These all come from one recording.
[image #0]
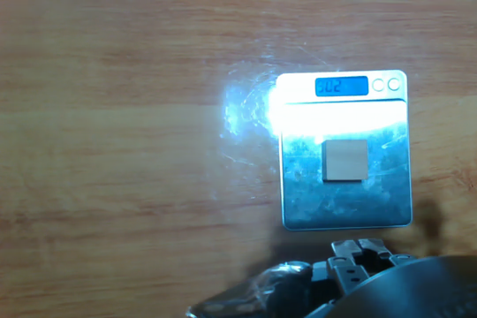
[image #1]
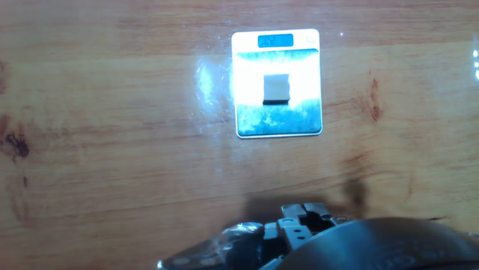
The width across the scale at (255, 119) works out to 4.3 inches.
